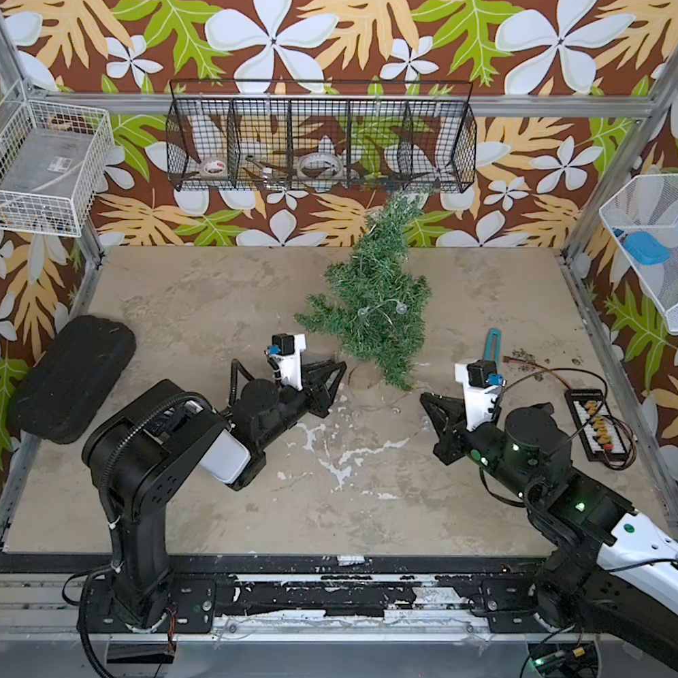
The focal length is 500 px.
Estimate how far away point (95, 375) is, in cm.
94.7
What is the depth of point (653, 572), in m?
0.506
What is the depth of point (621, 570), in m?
0.535
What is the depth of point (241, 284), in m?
1.175
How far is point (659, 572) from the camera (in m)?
0.504
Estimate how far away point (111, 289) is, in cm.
117.1
